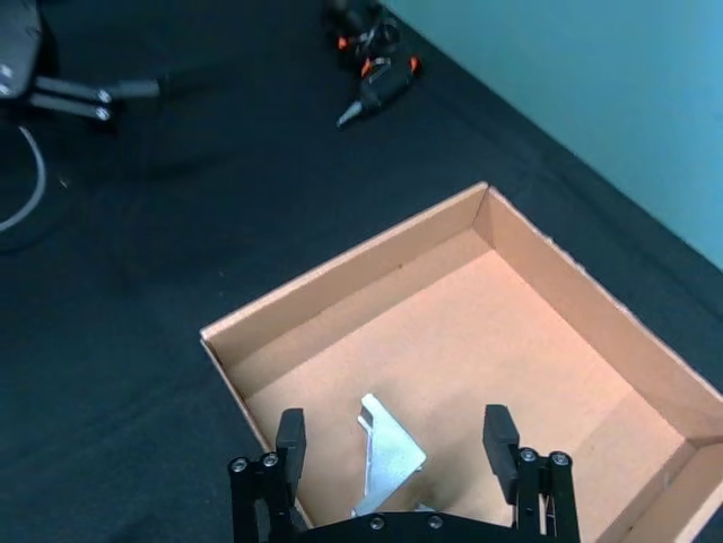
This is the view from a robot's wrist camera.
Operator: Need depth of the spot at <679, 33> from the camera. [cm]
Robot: 28.9
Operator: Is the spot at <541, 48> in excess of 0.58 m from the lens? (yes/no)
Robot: No
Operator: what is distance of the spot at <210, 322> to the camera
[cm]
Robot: 26.5
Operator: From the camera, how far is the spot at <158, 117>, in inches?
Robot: 14.2
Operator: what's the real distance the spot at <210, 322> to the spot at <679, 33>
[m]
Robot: 0.352
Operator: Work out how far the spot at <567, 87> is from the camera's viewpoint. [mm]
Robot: 363
